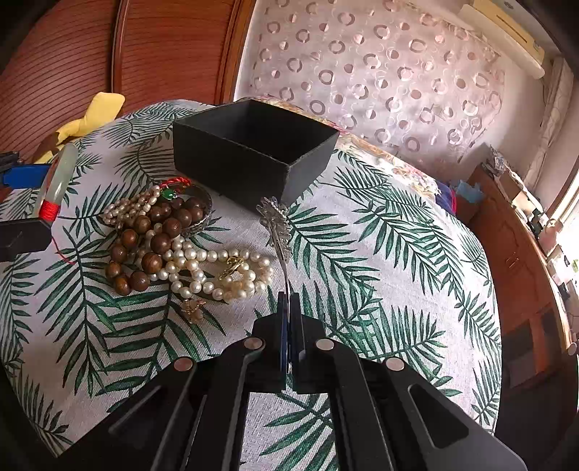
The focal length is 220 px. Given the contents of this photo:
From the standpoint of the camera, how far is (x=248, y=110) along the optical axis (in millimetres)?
247

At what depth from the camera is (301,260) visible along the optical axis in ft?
0.556

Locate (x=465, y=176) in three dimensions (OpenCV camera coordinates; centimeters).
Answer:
(165.7, -63.2, 152.8)

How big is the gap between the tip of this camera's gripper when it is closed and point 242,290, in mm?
30

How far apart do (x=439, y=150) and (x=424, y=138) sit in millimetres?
180

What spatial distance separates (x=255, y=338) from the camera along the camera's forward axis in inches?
3.20

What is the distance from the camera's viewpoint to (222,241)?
0.538 ft

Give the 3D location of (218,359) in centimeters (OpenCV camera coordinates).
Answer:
(-2.5, 4.1, 6.9)

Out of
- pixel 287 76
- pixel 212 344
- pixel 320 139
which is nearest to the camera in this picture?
pixel 212 344

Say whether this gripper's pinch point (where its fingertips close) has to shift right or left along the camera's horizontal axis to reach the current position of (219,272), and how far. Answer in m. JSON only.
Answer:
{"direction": "left", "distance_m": 0.046}

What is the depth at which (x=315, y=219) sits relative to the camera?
0.203m

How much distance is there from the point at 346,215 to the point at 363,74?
1.935m

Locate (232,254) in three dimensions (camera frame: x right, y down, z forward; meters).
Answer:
(-0.038, 0.007, 0.152)

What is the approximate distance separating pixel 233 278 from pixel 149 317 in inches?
2.40

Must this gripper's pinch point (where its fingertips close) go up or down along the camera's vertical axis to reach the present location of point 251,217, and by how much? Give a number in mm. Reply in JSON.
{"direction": "up", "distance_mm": 59}

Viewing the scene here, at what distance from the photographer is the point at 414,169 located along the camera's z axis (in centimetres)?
116.0

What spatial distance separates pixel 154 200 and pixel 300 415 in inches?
6.65

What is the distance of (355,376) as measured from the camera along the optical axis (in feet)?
0.202

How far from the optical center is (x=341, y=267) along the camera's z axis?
174 millimetres

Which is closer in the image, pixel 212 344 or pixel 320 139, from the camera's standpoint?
pixel 212 344

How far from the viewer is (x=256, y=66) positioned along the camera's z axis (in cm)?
166.0

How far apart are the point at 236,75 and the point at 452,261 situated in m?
2.381

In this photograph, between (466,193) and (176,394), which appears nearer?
(176,394)

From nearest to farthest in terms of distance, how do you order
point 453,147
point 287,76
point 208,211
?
1. point 208,211
2. point 453,147
3. point 287,76

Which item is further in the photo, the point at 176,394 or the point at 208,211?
the point at 208,211

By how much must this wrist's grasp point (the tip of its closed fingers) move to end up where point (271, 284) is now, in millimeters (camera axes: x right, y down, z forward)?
(-13, -9, 21)
